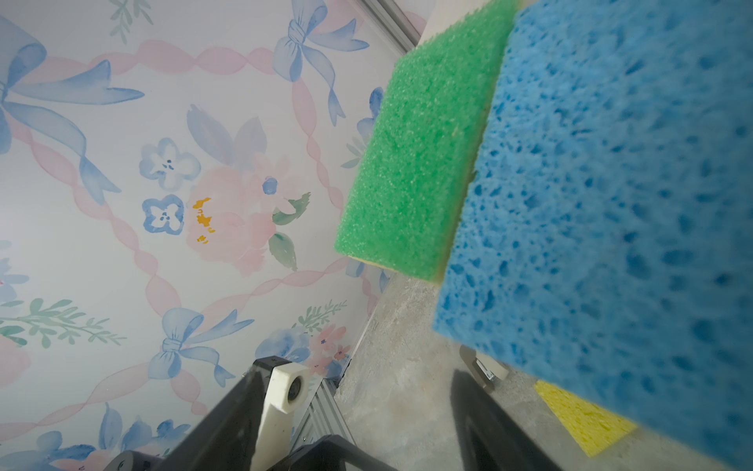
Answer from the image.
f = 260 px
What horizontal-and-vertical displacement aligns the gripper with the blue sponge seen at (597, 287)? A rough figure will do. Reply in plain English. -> 6 centimeters right and 5 centimeters up to line up with the blue sponge seen at (597, 287).
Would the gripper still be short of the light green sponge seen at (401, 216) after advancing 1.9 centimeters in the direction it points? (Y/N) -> Y
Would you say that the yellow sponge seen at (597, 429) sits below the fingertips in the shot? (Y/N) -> Y.
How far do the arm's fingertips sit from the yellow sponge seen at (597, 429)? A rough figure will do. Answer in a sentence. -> The fingertips are 35 centimeters from the yellow sponge seen at (597, 429).
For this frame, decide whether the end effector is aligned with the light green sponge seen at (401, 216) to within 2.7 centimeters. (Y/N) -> N
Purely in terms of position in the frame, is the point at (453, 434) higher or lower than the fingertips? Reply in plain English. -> In the frame, the point at (453, 434) appears lower than the fingertips.
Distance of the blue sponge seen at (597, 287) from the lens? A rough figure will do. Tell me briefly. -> Maybe 6 centimeters.
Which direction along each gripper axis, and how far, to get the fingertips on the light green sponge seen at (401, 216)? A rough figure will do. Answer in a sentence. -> In the end effector's own frame, reaching the light green sponge seen at (401, 216) takes a move of 2 centimeters right, 4 centimeters up and 4 centimeters forward.
